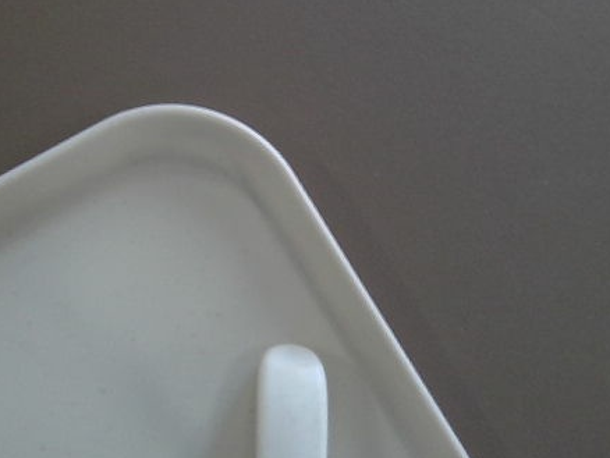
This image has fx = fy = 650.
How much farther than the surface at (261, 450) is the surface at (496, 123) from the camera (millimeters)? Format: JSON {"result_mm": 33}
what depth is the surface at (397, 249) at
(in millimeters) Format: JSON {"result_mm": 179}
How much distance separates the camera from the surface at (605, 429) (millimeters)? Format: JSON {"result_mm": 181}
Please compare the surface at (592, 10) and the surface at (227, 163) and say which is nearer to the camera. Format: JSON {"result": "surface at (227, 163)"}
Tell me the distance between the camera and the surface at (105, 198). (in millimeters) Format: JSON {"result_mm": 166}
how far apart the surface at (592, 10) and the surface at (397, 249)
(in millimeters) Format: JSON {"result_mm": 95}
